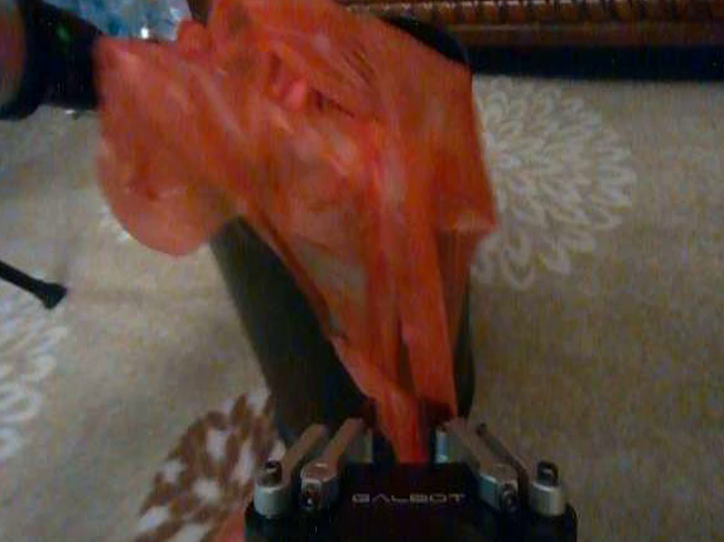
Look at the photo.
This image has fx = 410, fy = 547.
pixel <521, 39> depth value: 0.70m
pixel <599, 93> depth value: 0.72m
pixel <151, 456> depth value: 0.44m
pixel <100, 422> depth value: 0.47m
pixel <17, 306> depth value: 0.62m
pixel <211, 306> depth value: 0.56m
